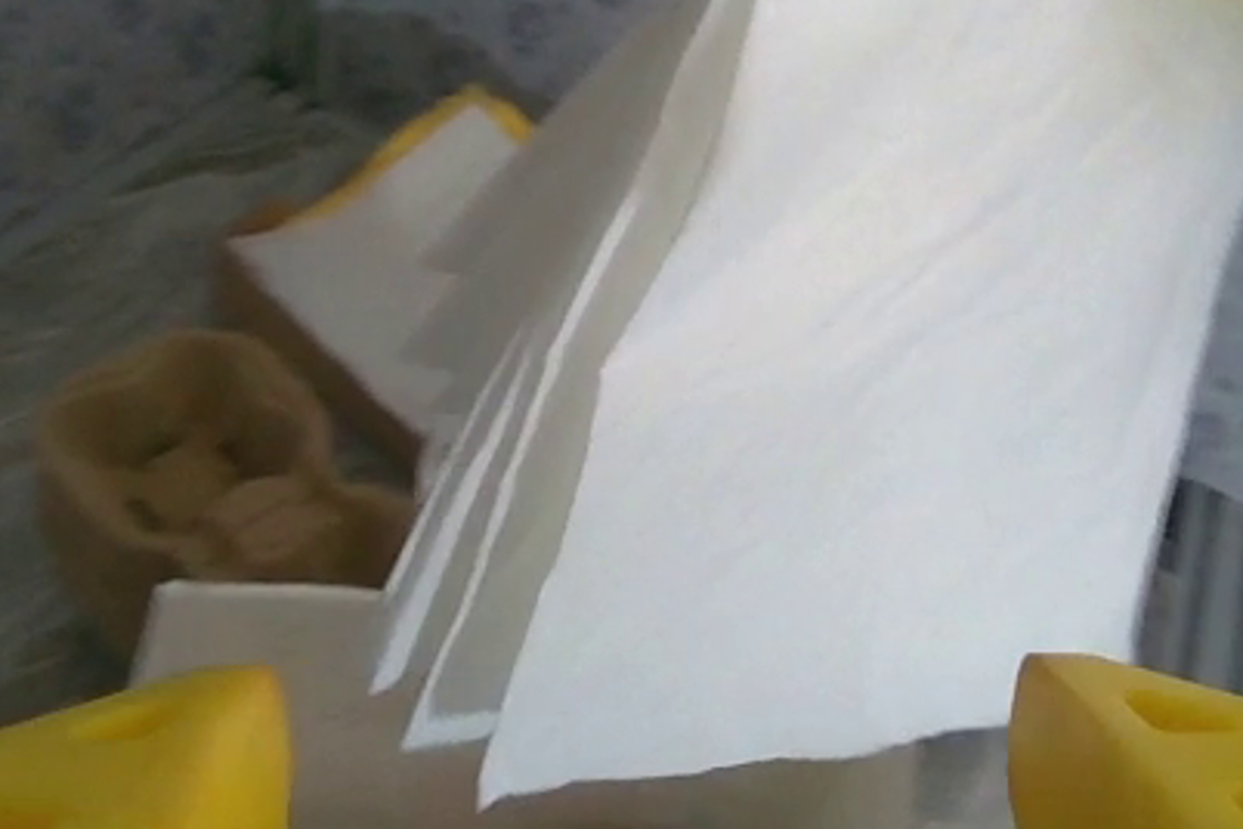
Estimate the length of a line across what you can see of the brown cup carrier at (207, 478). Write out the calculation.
Actual span ≈ 12.1 cm
Edge pixels: (41, 523), (328, 446)
Span in pixels = sqrt((328 - 41)^2 + (523 - 446)^2) = 297 px
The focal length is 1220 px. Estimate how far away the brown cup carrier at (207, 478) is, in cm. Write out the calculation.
Depth = focal length * actual span / span in pixels = 1220 * 12.1 / 297 = 49.7 cm
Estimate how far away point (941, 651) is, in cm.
18.1
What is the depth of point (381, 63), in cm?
94.5
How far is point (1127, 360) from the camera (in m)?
0.180
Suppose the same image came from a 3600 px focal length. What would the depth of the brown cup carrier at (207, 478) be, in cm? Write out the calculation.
Depth = focal length * actual span / span in pixels = 3600 * 12.1 / 297 = 146.7 cm
